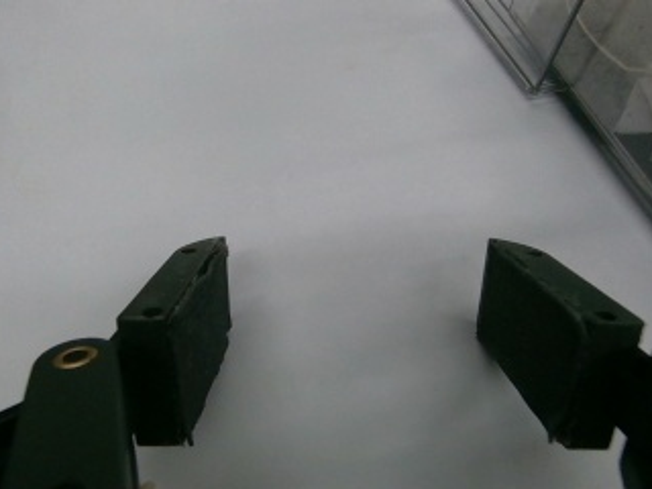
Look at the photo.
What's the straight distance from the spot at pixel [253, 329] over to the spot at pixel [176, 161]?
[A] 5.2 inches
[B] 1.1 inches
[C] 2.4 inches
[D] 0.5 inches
C
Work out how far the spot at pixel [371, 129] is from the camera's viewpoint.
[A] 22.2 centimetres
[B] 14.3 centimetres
B
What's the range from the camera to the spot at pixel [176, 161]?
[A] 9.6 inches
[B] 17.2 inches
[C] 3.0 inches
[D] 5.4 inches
D
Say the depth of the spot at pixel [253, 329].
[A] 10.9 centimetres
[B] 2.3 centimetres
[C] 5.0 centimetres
A
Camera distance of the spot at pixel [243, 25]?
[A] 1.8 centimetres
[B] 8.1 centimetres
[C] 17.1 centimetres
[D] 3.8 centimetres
C
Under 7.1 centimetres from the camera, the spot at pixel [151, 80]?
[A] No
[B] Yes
A
